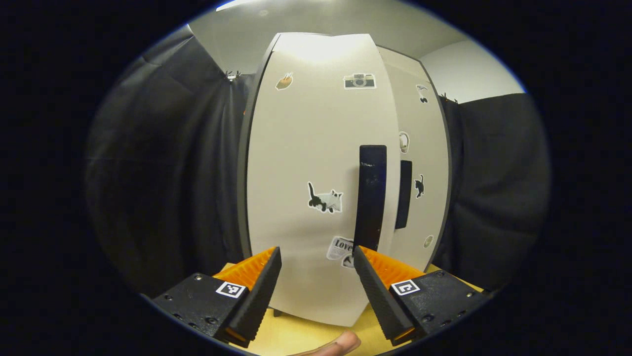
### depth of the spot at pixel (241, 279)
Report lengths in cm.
7.8

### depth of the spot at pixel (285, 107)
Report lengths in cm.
22.6

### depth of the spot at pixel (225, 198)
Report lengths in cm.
74.9

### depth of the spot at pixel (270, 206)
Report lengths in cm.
23.2

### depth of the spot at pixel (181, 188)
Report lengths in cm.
49.5

